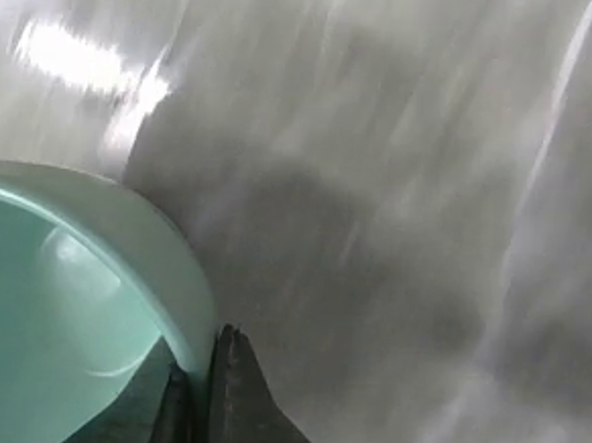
Looking through the camera, pixel (92, 47) is about 7.0 inches away.
The range from the camera to pixel (35, 94) is 7.3 inches.
Measured in 3D, the distance from pixel (35, 94) to pixel (283, 372) is 3.5 inches.
Measured from the camera, pixel (338, 385) is 7.2 inches away.
The depth of pixel (296, 334) is 7.2 inches.
In camera coordinates, pixel (163, 13) has a depth of 6.6 inches.
As the crow flies, pixel (263, 297) to pixel (338, 385) is 1.0 inches.
The camera's distance to pixel (283, 372) comes out to 7.4 inches.
